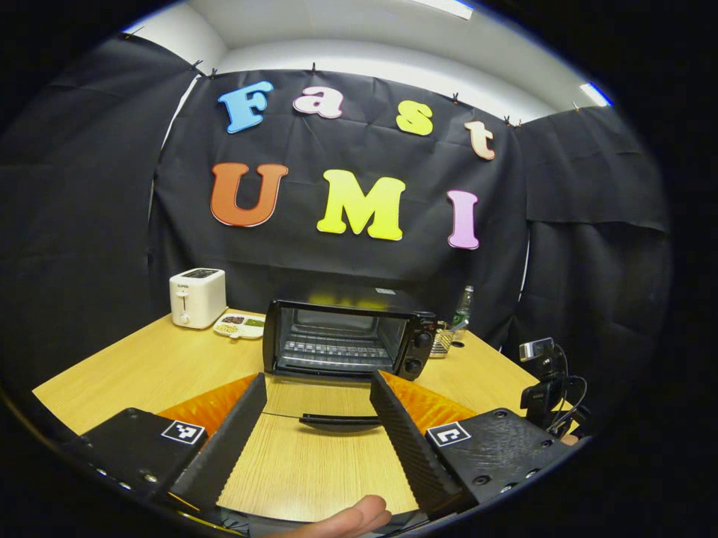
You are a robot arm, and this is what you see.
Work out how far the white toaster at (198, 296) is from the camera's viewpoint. About 51 cm.
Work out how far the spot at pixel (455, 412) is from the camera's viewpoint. About 9 cm.
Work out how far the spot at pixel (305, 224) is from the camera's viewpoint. About 87 cm.
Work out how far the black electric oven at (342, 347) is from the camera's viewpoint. About 52 cm.
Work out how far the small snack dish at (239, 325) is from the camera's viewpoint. About 59 cm.
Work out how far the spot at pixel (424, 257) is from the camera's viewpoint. About 93 cm.
